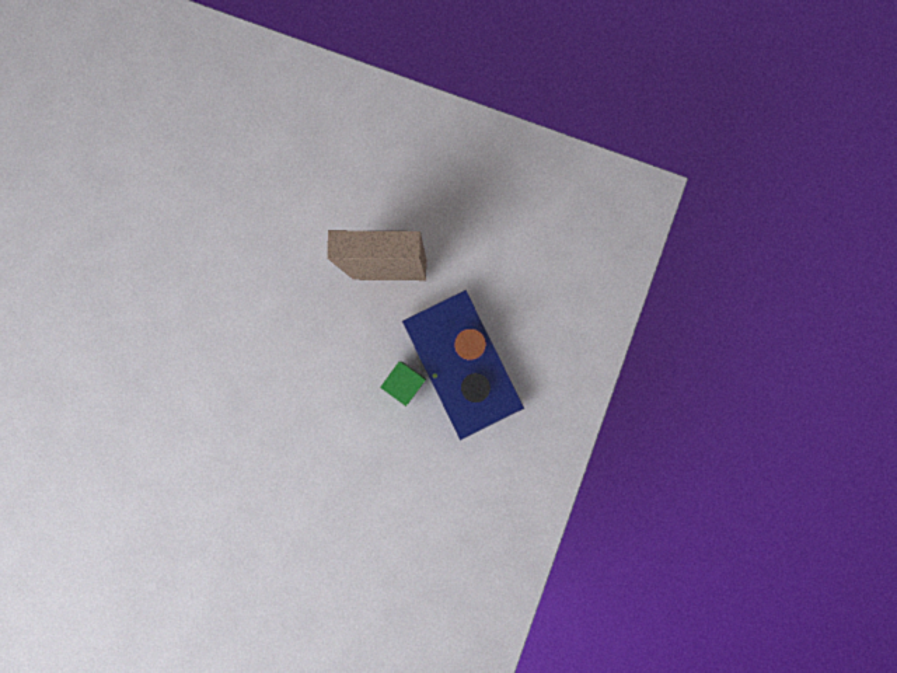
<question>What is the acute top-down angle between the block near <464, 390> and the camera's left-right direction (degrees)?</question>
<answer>64</answer>
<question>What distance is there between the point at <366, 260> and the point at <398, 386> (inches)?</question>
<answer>8.5</answer>
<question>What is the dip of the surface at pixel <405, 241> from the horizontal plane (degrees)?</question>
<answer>0</answer>
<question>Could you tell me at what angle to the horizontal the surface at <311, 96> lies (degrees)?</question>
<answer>0</answer>
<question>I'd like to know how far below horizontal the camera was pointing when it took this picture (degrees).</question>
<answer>88</answer>
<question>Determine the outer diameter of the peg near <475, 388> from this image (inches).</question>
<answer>1.8</answer>
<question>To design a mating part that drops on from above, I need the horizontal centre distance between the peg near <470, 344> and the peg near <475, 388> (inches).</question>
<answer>2.6</answer>
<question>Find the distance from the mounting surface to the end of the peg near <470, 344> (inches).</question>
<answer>1.2</answer>
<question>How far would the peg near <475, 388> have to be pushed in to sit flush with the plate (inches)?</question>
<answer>0.5</answer>
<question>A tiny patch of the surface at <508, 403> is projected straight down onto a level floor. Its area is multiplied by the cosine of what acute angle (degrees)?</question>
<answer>0</answer>
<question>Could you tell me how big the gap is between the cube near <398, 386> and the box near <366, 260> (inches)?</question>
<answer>5.1</answer>
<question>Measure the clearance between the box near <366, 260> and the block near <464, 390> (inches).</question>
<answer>1.7</answer>
